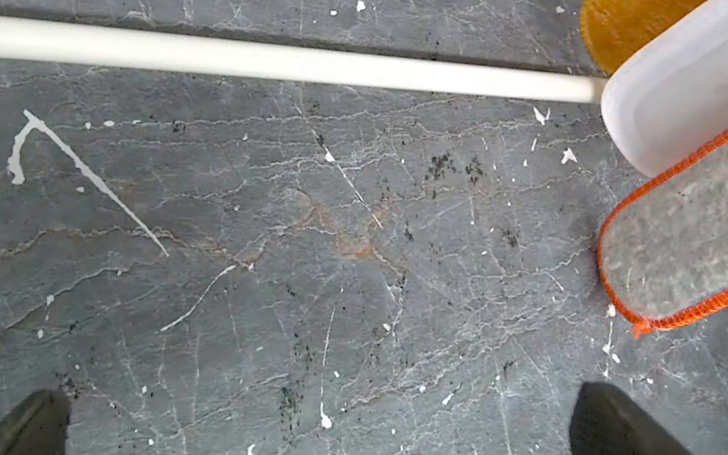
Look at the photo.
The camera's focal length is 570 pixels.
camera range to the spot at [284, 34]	246 mm.
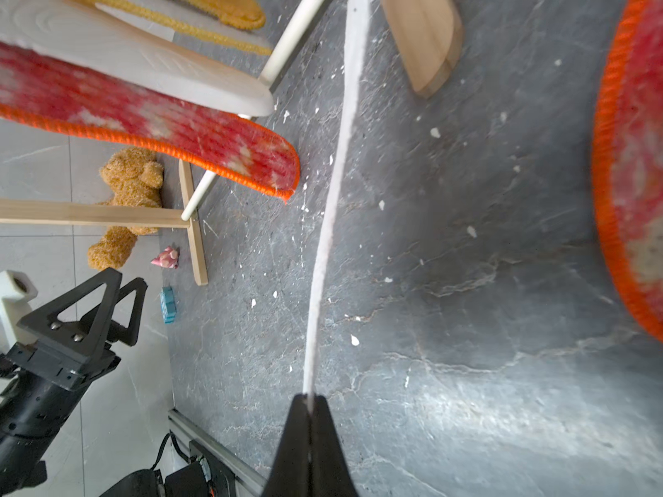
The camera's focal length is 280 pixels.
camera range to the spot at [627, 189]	109 mm.
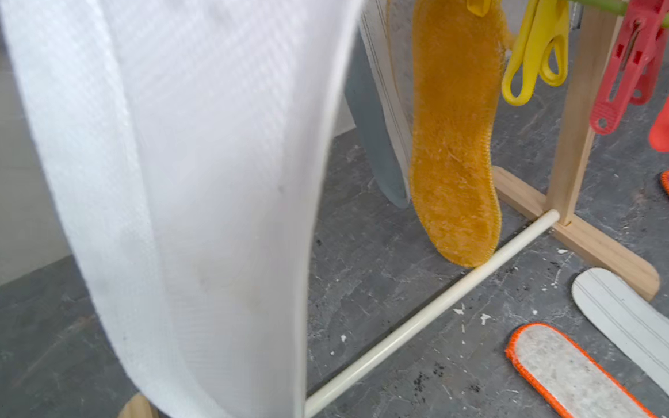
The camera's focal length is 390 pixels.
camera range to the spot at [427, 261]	395 mm.
